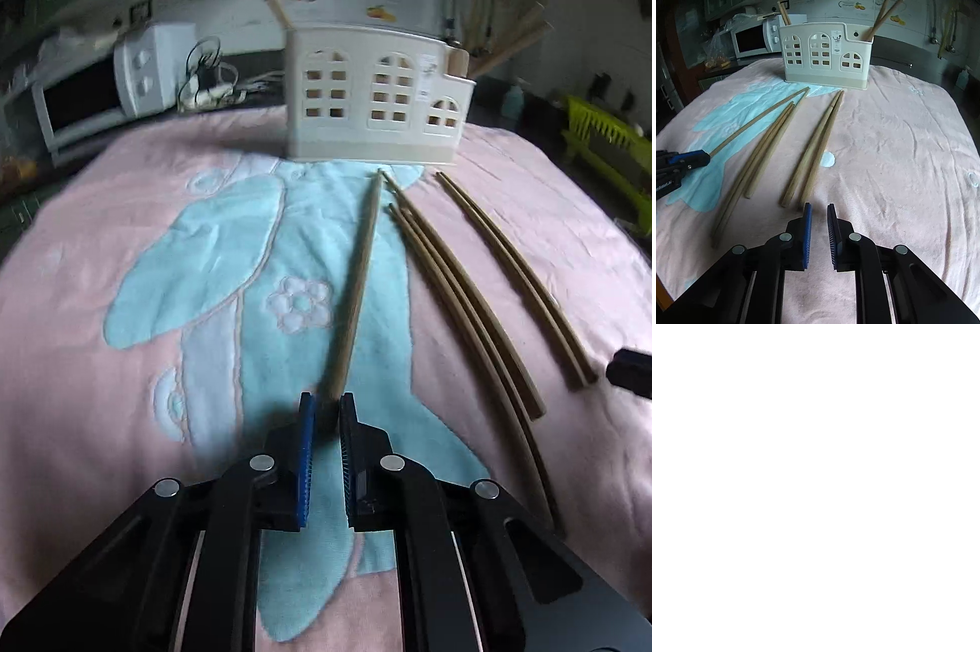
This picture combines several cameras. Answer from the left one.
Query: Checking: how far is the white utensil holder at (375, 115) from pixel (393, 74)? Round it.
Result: 0.05 metres
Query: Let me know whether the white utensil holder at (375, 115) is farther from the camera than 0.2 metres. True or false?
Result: True
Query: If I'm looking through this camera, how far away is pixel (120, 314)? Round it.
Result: 0.16 metres
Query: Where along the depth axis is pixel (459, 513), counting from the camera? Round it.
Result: 0.06 metres
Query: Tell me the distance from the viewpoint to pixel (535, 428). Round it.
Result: 0.12 metres
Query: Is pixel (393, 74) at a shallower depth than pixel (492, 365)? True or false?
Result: False
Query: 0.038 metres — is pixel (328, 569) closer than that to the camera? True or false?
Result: False
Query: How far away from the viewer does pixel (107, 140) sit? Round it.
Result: 0.48 metres
